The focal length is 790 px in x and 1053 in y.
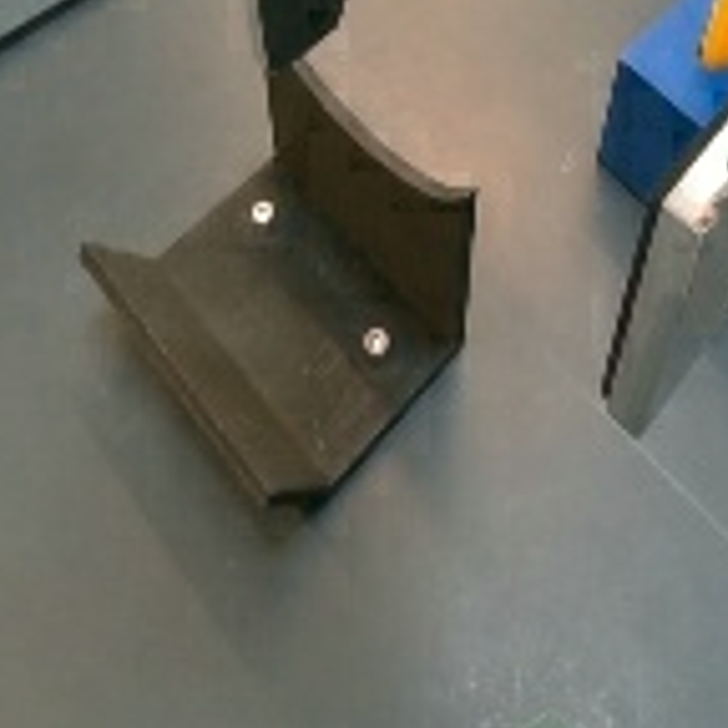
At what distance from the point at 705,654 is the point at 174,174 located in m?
0.28

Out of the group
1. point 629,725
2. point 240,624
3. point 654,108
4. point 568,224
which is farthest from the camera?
point 568,224

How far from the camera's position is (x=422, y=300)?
335 millimetres

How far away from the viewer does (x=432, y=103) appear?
0.41 metres

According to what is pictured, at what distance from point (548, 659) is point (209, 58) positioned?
290 mm

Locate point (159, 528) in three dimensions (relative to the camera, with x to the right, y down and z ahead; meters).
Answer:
(-0.079, 0.048, 0.312)

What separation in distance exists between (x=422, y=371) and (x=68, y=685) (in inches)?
6.25

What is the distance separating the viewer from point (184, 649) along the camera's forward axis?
0.956 feet

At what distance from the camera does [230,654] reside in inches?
11.43

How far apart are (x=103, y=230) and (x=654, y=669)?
27.9cm

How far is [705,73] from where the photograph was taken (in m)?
0.34

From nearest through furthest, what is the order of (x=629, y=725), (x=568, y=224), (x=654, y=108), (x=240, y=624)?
1. (x=629, y=725)
2. (x=240, y=624)
3. (x=654, y=108)
4. (x=568, y=224)

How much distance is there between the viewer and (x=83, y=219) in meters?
0.38

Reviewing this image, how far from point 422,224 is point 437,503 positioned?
0.270 ft

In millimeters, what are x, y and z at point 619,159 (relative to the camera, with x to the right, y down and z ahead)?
(124, -75, 373)

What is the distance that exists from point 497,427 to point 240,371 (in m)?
0.11

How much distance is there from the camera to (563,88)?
0.41 m

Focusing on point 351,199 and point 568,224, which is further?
point 568,224

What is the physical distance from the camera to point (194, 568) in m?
0.30

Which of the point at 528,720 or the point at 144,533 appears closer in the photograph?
the point at 528,720

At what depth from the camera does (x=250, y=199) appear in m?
0.37

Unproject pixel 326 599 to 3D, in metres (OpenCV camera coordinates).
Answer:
(-0.014, 0.066, 0.298)

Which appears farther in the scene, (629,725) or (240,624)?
(240,624)
